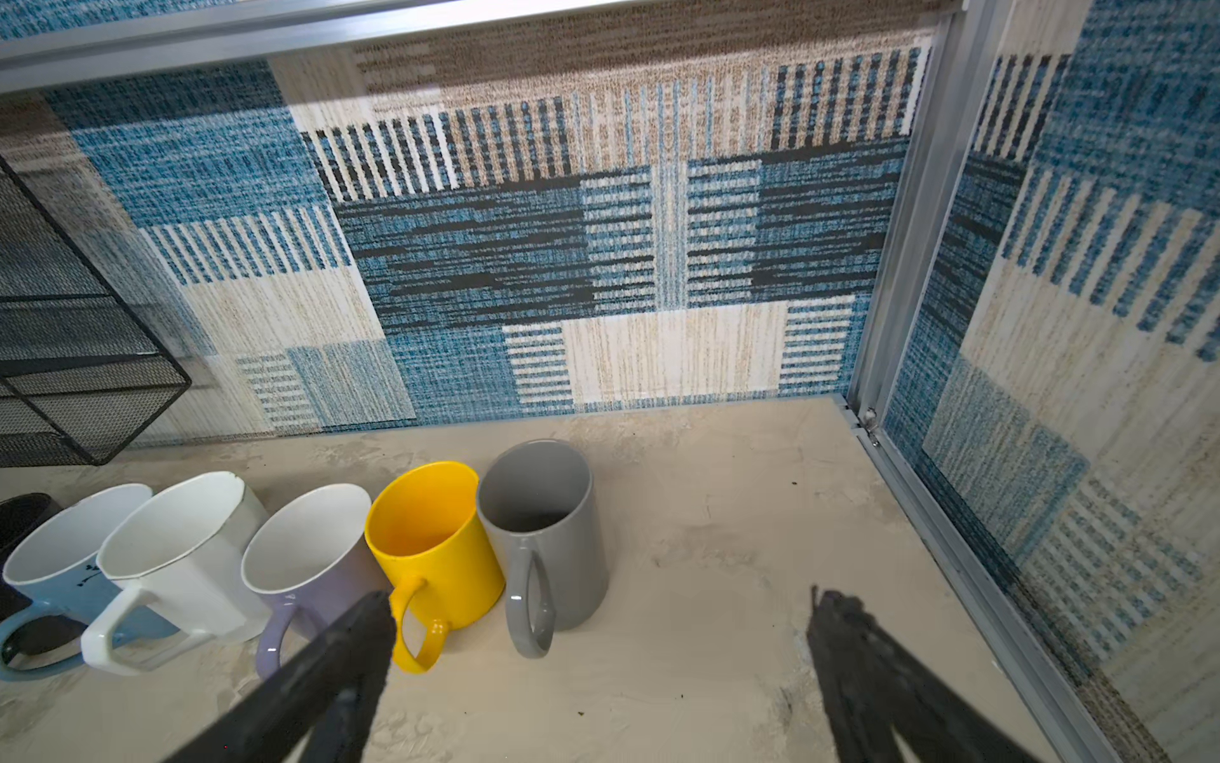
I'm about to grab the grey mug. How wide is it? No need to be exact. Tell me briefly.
I'd say 7 cm.
